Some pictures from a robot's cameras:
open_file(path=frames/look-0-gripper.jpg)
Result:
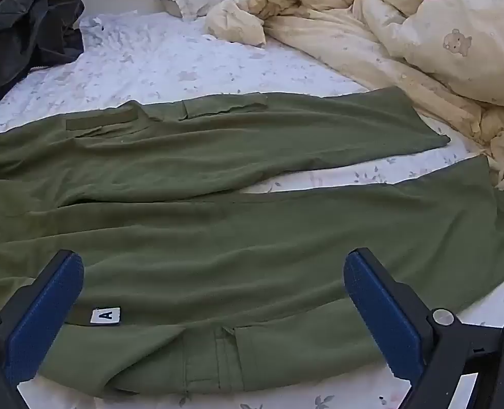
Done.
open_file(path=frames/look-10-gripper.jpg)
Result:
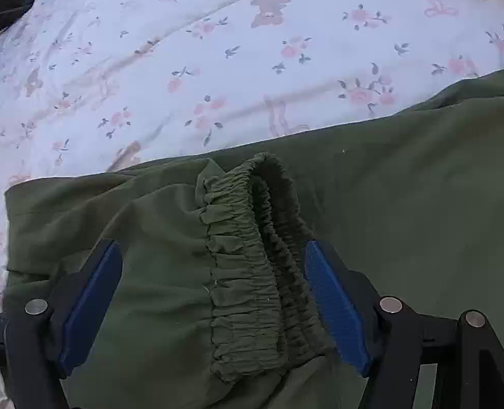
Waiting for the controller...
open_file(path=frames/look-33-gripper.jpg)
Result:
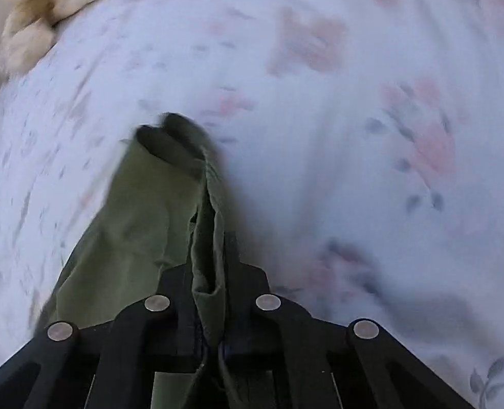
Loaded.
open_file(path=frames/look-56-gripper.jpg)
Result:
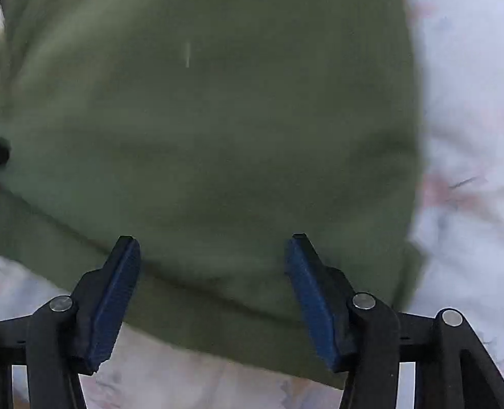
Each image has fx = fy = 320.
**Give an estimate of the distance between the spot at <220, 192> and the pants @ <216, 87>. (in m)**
Somewhere around 0.049 m.

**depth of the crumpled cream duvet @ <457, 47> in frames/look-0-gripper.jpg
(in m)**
0.475 m, roughly.

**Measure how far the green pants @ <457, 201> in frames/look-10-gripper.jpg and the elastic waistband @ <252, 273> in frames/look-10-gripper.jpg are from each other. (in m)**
It comes to 0.164 m.

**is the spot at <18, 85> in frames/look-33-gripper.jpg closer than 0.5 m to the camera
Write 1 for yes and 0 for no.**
0

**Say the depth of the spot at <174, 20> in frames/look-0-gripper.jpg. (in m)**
It's about 1.152 m away.

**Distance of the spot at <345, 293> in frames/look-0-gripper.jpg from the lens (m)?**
Somewhere near 0.335 m.

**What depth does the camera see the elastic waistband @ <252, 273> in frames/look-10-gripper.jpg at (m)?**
Approximately 0.189 m.

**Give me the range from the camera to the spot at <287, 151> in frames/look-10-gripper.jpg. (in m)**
Around 0.238 m.

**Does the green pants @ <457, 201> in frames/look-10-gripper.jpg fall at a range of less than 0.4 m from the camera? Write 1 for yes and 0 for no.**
1

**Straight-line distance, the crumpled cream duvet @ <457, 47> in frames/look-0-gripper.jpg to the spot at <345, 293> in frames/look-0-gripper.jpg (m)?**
~0.523 m

